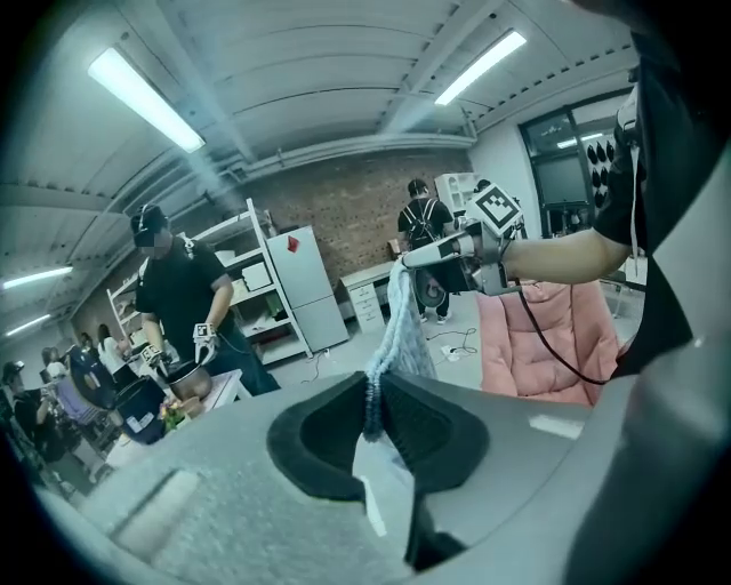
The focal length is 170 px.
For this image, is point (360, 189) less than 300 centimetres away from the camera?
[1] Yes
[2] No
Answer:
1
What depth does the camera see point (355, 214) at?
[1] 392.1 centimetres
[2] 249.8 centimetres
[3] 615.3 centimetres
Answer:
2
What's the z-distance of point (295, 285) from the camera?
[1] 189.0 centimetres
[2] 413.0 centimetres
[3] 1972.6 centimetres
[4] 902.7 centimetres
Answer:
1
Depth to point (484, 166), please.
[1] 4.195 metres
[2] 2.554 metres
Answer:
2
